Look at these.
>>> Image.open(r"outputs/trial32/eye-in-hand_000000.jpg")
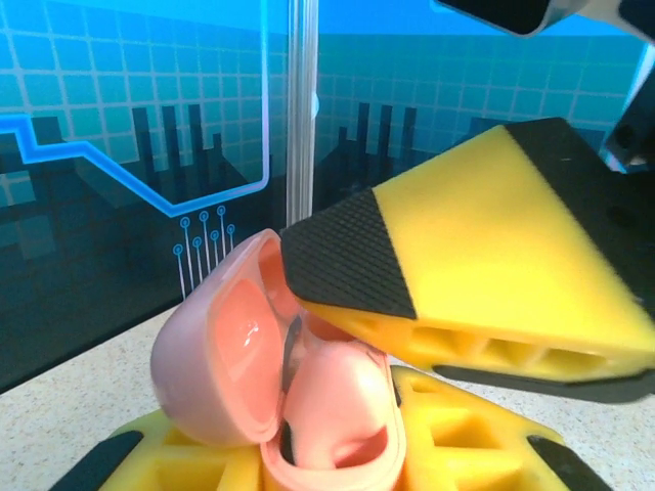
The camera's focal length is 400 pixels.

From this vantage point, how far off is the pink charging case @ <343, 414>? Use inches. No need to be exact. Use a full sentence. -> Looking through the camera, the pink charging case @ <343, 414> is about 2 inches away.
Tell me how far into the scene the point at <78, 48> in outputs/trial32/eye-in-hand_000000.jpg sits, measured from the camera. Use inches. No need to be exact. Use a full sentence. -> Along the camera's viewing axis, the point at <78, 48> in outputs/trial32/eye-in-hand_000000.jpg is 17 inches out.
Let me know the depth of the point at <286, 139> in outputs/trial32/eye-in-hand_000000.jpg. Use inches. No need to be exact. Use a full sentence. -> The point at <286, 139> in outputs/trial32/eye-in-hand_000000.jpg is at a depth of 30 inches.
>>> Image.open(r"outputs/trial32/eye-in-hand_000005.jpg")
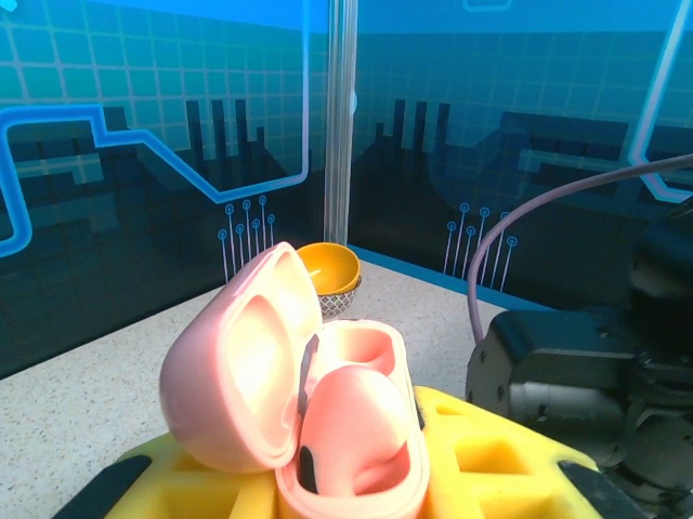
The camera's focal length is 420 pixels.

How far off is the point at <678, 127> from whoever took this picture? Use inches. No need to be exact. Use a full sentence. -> The distance from the camera to the point at <678, 127> is 21 inches.
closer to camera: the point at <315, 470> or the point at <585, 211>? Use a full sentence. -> The point at <315, 470> and the point at <585, 211> differ in depth, and the closer of them is the point at <315, 470>.
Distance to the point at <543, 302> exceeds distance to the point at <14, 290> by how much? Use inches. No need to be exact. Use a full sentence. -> The range offset of the point at <543, 302> beyond the point at <14, 290> is 9 inches.
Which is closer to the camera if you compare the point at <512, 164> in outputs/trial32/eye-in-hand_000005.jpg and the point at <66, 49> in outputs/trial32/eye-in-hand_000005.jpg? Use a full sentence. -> Between the point at <512, 164> in outputs/trial32/eye-in-hand_000005.jpg and the point at <66, 49> in outputs/trial32/eye-in-hand_000005.jpg, the one closer to the camera is the point at <66, 49> in outputs/trial32/eye-in-hand_000005.jpg.
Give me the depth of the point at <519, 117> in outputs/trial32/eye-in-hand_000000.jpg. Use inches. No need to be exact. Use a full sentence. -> The point at <519, 117> in outputs/trial32/eye-in-hand_000000.jpg has a depth from the camera of 22 inches.
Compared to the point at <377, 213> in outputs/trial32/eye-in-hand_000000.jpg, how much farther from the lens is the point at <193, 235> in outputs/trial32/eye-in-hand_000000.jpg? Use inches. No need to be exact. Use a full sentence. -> The additional distance from the camera to the point at <193, 235> in outputs/trial32/eye-in-hand_000000.jpg, beyond the point at <377, 213> in outputs/trial32/eye-in-hand_000000.jpg, is 22 inches.
